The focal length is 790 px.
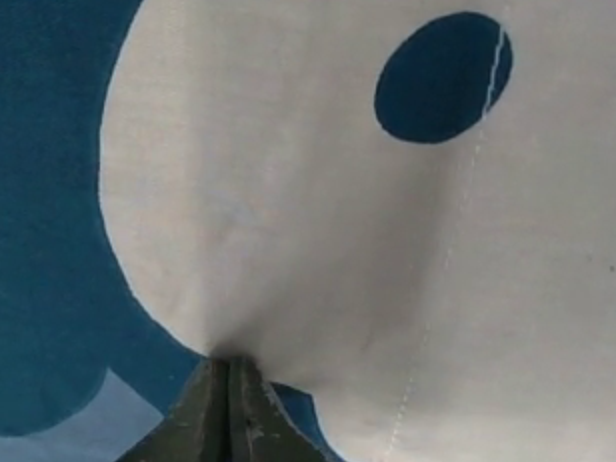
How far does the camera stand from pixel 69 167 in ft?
0.40

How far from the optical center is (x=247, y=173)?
0.12 meters

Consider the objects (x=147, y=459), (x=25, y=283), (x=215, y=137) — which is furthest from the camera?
(x=25, y=283)

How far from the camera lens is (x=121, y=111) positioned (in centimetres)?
11.3

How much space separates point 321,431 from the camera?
0.499 feet

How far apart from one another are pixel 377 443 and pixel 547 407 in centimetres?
3.3

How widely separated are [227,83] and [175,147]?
1.4 centimetres

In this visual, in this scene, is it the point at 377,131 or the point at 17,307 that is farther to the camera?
the point at 17,307

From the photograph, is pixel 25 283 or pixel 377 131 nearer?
pixel 377 131

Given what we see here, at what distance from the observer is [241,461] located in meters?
0.10

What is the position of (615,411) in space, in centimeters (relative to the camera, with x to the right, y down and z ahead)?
(5.3, 3.1, 13.8)

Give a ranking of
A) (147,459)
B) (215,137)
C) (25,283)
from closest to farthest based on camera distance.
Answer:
(147,459) → (215,137) → (25,283)

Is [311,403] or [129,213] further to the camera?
[311,403]

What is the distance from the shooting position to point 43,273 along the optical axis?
0.443 feet

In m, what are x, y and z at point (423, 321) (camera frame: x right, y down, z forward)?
(0.019, 0.015, 0.131)

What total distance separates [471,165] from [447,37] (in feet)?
0.06

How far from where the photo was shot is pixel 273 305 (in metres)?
0.13

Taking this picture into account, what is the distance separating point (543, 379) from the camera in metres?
0.14

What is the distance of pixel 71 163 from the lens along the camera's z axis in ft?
0.39

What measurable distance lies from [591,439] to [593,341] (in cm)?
2.5

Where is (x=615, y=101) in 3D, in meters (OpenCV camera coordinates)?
(0.039, -0.016, 0.103)

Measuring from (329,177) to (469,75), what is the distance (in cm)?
2.5

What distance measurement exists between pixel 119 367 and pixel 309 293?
0.142ft
